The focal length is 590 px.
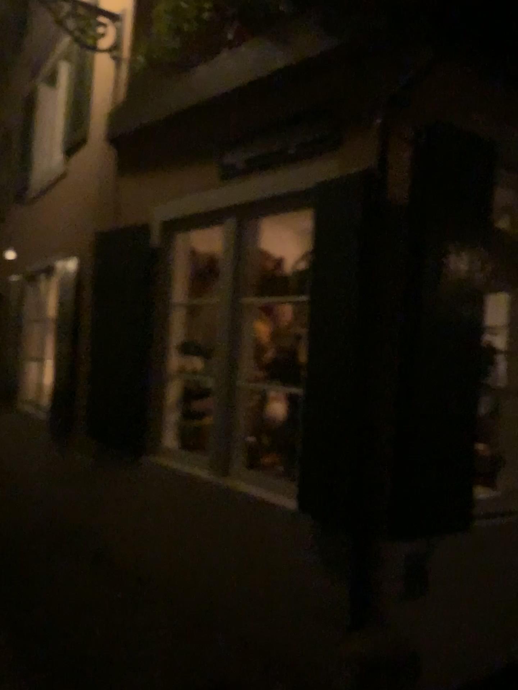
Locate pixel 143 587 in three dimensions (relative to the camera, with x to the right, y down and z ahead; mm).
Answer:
(-705, 1535, 3596)

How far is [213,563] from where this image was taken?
3.24m

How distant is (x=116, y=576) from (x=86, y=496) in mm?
888

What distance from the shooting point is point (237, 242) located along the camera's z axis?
3.37 metres

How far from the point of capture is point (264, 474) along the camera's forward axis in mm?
3168

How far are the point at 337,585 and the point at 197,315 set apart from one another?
2187 millimetres

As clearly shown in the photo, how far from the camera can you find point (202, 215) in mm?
3564

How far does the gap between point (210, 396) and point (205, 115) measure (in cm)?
168

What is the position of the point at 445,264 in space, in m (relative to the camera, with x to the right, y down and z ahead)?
(0.75, -0.30, 2.36)

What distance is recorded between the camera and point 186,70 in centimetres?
355

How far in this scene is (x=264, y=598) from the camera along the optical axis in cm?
293

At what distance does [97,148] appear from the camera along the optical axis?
4.81 m

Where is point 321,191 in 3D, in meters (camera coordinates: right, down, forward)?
(0.30, -0.69, 2.76)

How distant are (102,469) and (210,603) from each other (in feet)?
4.91

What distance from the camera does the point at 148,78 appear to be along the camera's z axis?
4008 mm

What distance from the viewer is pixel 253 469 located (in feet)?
11.1

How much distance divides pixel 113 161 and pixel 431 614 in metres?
3.68

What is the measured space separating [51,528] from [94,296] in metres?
1.92
